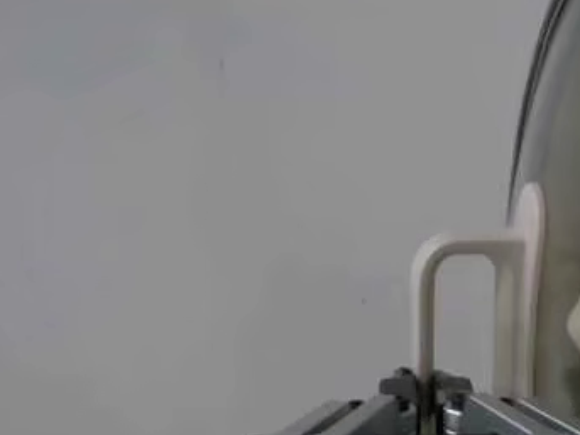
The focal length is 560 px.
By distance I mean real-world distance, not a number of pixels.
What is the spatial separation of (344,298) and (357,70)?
22.0 centimetres

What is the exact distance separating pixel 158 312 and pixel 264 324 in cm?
10.8

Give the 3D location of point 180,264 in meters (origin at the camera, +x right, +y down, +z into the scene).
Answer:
(-0.106, 0.048, 0.579)

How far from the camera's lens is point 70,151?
0.587 m

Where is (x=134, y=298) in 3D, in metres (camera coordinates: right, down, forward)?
(-0.153, 0.083, 0.592)

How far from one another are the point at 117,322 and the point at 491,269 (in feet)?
1.248

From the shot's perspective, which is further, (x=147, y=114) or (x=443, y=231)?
(x=147, y=114)

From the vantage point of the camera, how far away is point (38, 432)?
62.9 cm

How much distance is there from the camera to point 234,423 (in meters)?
0.587

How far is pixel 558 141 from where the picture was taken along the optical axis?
283 mm

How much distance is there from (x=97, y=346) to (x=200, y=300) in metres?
0.120

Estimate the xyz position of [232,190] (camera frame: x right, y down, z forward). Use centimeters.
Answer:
(-5.3, -2.5, 56.1)

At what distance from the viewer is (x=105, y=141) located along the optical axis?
580mm

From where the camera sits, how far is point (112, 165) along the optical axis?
0.581m

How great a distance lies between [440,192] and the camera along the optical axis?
524mm

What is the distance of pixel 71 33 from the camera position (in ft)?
1.882

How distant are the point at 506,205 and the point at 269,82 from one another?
0.254 metres

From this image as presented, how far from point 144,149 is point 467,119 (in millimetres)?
311

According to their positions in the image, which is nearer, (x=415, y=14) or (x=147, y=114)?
(x=415, y=14)

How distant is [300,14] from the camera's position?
534 mm

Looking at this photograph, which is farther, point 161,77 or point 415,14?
point 161,77
